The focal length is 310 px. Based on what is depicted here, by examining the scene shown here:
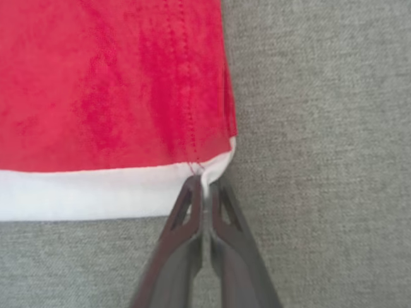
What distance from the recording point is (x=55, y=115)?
102mm

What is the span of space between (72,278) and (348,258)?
9.0 cm

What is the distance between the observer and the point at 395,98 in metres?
0.090

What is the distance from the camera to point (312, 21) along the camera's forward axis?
0.095m

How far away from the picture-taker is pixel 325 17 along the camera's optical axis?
0.094 m

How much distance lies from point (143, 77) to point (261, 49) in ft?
0.125

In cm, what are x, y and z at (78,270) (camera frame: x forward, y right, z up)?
(10.6, -4.3, -3.9)

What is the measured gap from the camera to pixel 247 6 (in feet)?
0.321

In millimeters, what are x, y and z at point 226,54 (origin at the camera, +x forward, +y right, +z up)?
(98, 7, 32)

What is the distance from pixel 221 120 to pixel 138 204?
1.50 inches

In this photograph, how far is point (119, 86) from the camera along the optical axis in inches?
3.93

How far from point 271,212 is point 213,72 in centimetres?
4.7

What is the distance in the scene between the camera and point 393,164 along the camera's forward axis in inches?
3.54

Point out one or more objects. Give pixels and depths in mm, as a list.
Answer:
- shorts (2, 50): 106 mm

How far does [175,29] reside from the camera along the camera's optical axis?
0.096m
